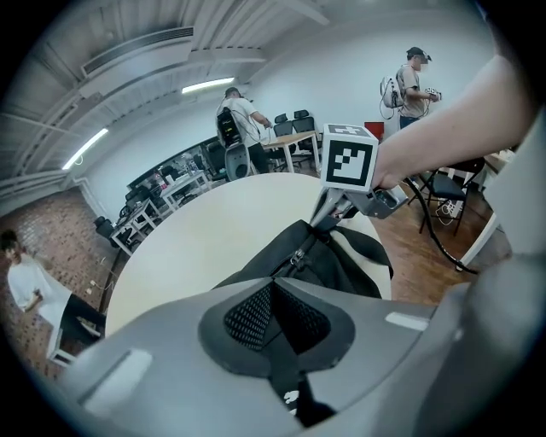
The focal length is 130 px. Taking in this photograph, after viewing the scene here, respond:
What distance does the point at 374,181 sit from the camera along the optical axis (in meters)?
0.158

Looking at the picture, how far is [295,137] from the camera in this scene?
1.730 metres

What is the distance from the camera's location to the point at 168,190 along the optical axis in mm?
1652

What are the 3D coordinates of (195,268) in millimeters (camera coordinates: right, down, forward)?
(-204, 141, 300)

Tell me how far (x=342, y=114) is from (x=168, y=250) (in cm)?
314.3

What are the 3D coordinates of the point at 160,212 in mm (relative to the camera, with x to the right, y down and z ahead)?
(-3376, -114, 3175)

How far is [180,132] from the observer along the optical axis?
9.393 ft

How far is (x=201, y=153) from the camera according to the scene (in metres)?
3.582

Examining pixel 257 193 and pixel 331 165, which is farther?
pixel 257 193

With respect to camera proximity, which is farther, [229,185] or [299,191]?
[229,185]

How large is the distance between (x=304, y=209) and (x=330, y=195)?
176 mm

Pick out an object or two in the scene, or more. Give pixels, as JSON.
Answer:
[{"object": "zipper", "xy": [299, 253]}]

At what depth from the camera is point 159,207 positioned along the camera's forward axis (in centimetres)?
325.9

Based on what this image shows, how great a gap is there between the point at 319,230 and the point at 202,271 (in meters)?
0.294

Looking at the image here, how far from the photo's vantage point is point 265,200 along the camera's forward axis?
1.563 feet

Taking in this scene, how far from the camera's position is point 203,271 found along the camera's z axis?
0.938 feet

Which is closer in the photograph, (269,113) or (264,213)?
(264,213)

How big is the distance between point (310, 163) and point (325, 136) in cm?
300.5
